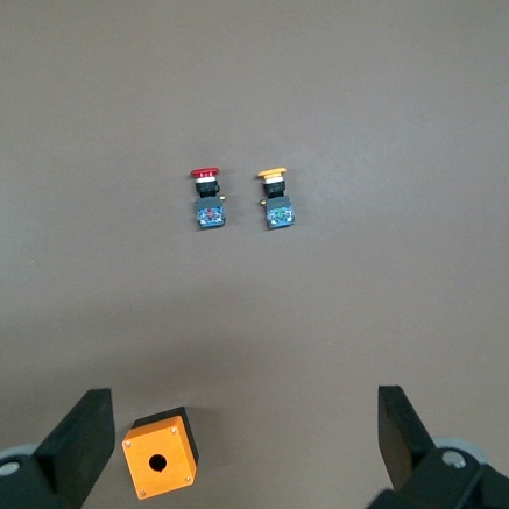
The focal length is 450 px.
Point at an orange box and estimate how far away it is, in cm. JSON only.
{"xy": [160, 450], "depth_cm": 56.0}
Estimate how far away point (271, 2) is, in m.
0.617
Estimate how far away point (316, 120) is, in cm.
62.3
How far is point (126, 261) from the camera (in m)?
0.615
